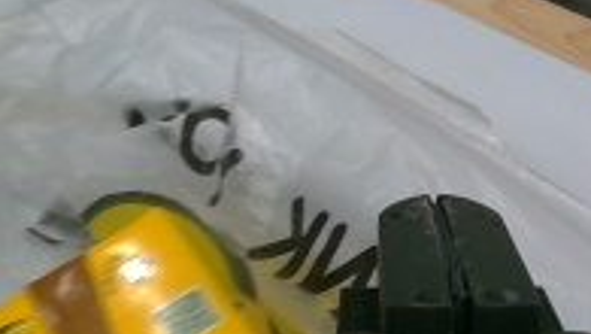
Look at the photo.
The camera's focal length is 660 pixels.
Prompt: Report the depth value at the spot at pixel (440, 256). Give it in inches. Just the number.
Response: 3.4

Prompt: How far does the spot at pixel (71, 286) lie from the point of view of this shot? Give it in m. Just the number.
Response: 0.128

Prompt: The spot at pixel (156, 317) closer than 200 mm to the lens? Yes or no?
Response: yes

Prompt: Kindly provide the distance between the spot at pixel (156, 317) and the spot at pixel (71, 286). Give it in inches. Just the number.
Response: 0.7

